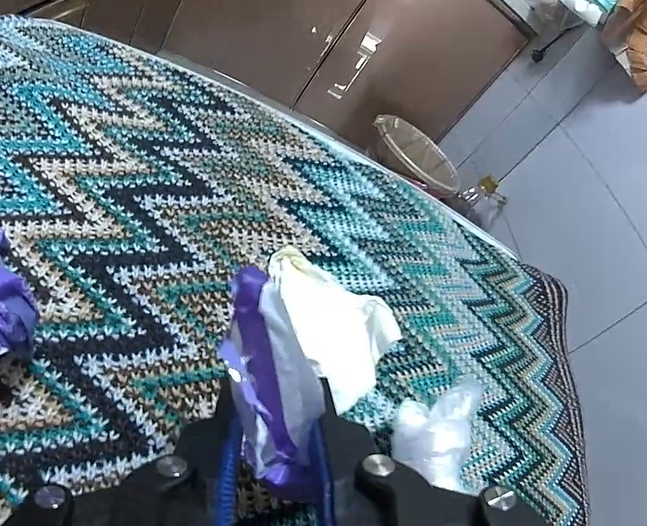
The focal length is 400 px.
[request] Let me know the depth of the spot at pixel 239,188. (in centimetres)
[reply] 21.8
[request] Is a pale wad in the frame? (yes/no)
[reply] yes
[request] I'd like to know the distance between the spot at pixel 325,3 and the zigzag cloth at 125,170. (in centimetres)
[reply] 101.5
[request] How far off is the spot at pixel 565,65 from whoever took this picture in centimetres?
[reply] 84.3
